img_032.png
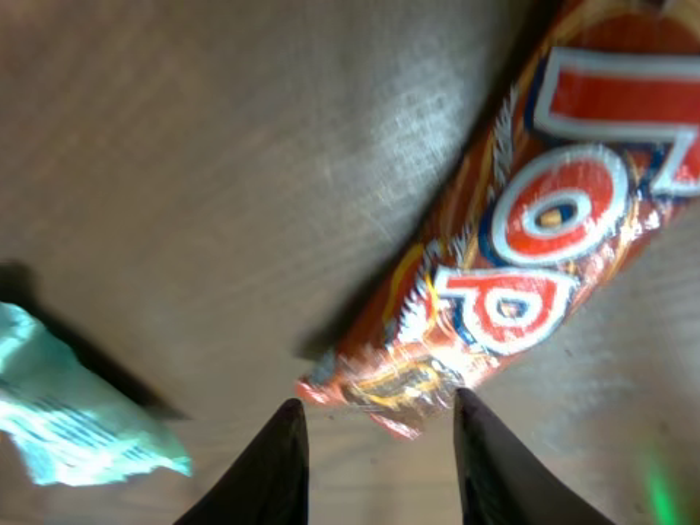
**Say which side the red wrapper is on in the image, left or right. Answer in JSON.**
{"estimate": "right"}

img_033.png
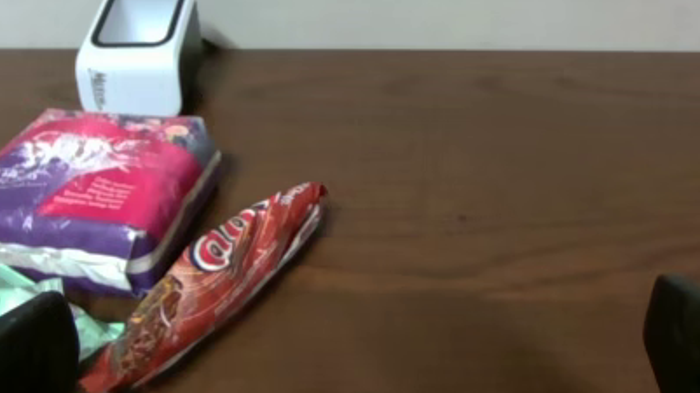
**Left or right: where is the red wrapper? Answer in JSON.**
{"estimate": "left"}

